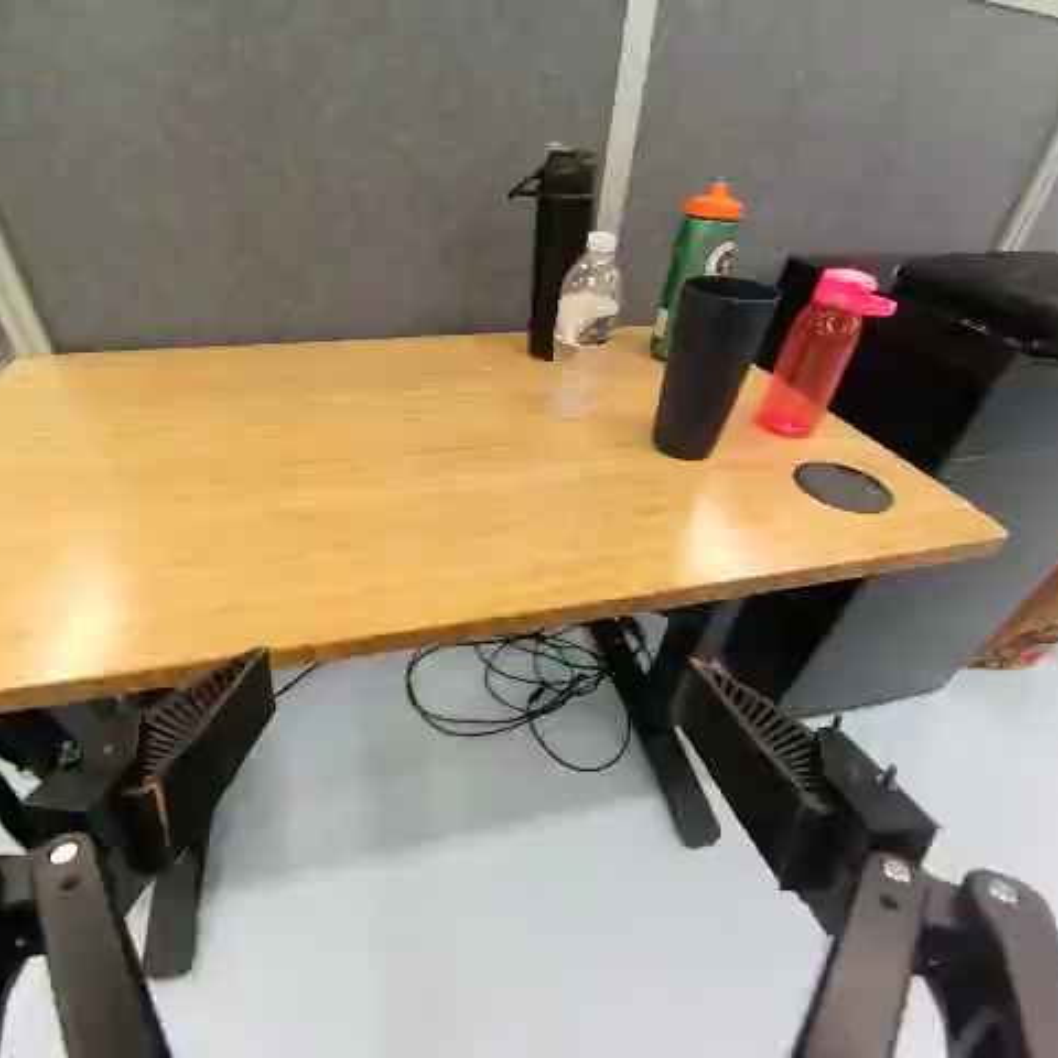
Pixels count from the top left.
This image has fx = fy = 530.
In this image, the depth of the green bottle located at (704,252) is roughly 66.8 cm.
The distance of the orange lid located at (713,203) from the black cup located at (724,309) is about 29.1 cm.
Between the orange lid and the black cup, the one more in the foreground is the black cup.
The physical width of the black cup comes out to 7.5 cm.
